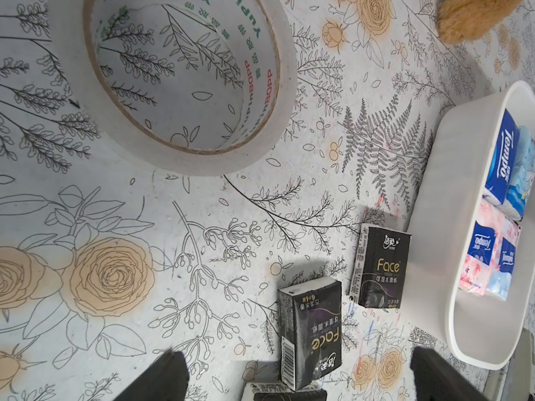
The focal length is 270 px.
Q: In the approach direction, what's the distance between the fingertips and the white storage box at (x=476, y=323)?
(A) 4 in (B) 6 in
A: B
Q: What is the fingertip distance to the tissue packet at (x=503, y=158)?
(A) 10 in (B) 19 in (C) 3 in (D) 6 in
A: A
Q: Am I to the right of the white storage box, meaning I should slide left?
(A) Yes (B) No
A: B
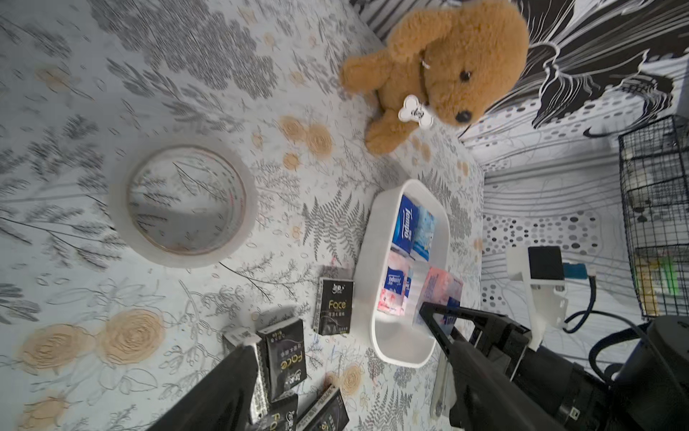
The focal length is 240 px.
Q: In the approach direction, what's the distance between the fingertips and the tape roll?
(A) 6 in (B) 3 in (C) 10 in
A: A
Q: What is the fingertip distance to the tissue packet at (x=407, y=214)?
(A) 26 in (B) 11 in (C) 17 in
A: B
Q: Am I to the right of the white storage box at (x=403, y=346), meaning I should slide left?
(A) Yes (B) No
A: B
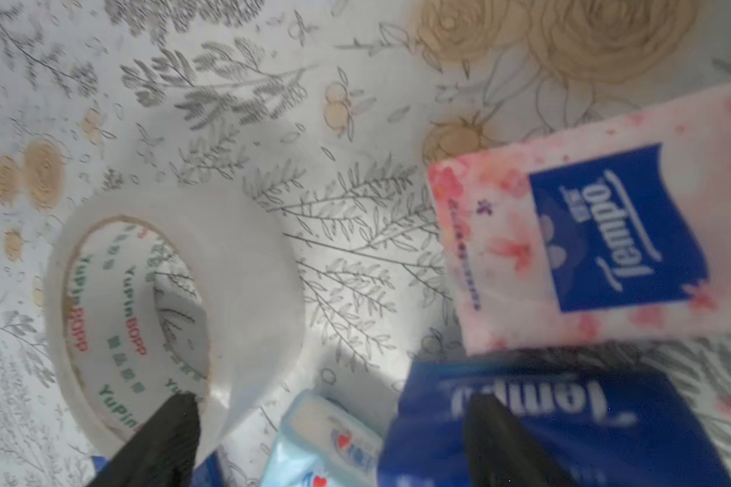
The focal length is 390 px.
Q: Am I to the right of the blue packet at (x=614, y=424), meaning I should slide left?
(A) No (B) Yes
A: A
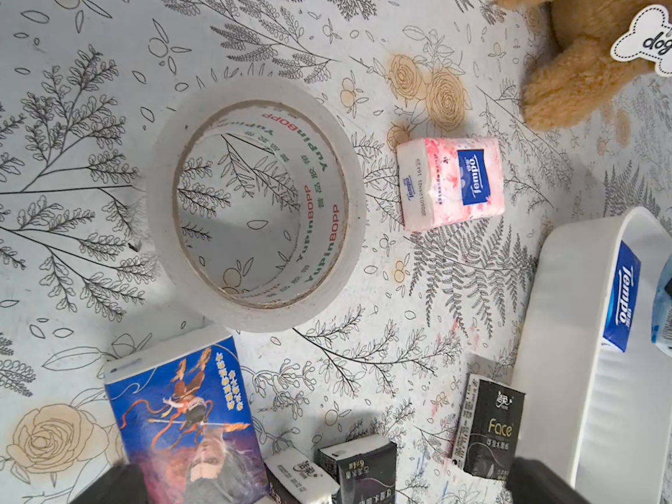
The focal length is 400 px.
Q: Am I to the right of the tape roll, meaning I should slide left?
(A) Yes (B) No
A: A
